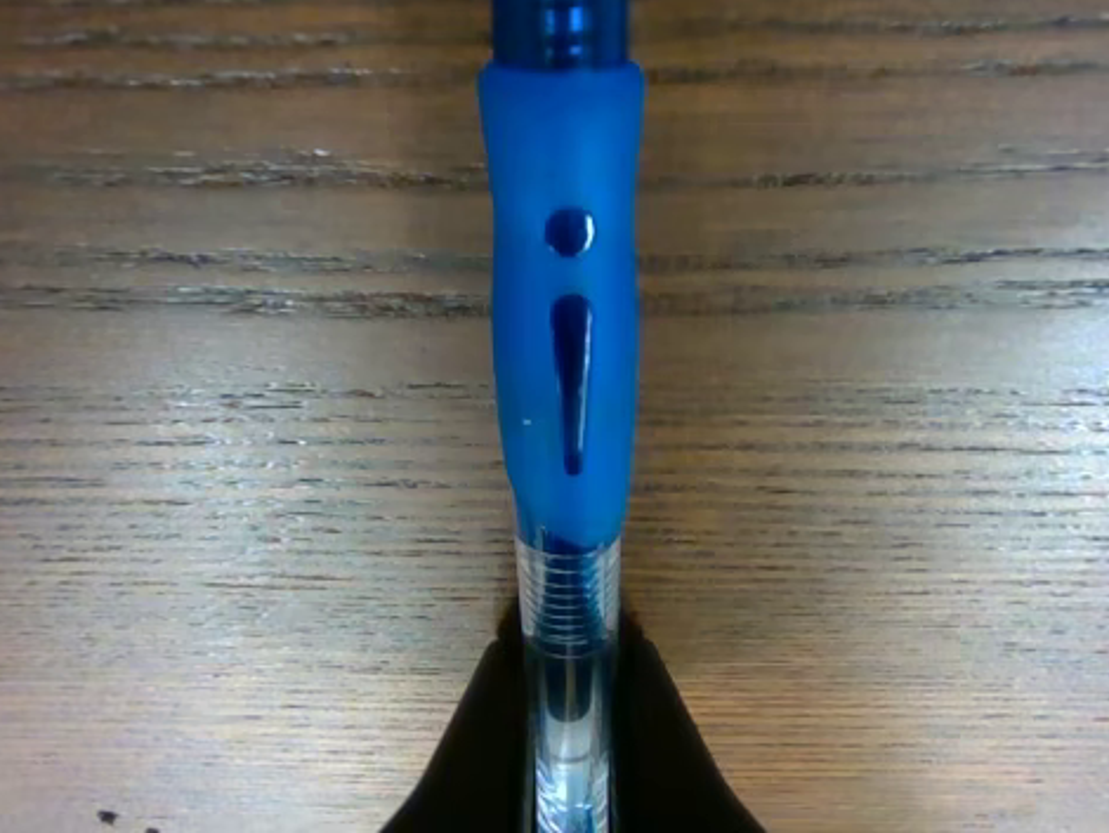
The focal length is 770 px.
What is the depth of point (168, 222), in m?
0.065
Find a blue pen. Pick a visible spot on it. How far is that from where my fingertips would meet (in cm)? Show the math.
Where the fingertips would meet: at (576, 681), depth ~ 9.5 cm
Blue pen: at (560, 81), depth ~ 5.4 cm
Ahead = object depth - fingertip depth = 5.4 - 9.5 = -4.1 cm
Right of the fingertips ~ -0.1 cm
Down from the fingertips ~ -5.7 cm
Total distance = sqrt(ahead**2 + right**2 + down**2) = sqrt((-4.1)**2 + (-0.1)**2 + (-5.7)**2) = 7.0 cm
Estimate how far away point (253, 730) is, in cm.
10.9
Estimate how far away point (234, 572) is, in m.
0.090
